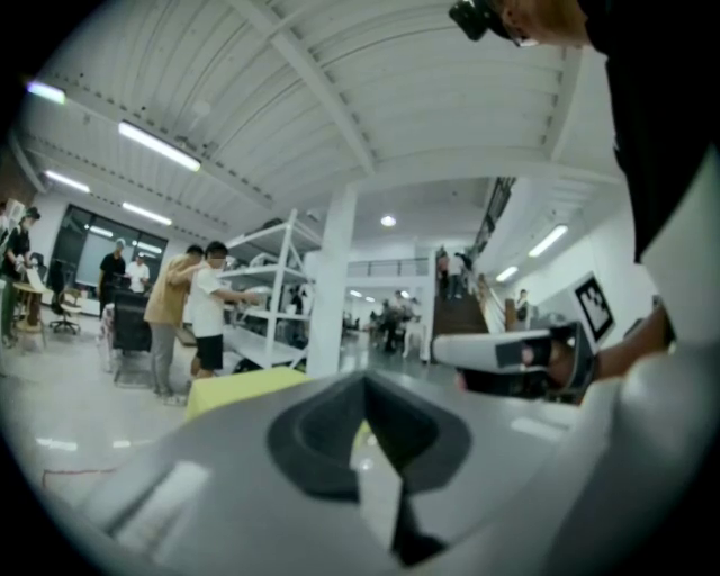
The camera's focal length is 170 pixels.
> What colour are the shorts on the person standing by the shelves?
Black
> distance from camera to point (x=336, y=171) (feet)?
I'd estimate 6.5 feet.
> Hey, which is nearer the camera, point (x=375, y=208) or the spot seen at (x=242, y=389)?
That would be the spot seen at (x=242, y=389).
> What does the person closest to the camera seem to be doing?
They seem to be holding or operating a hand-held gripper device in a large workshop-like room.
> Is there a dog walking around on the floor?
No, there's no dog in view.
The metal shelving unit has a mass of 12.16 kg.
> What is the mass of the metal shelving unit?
12.16 kg
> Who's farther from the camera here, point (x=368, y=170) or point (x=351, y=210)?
Point (x=351, y=210), it's more distant.
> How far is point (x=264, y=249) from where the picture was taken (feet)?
Maybe 7.0 feet.
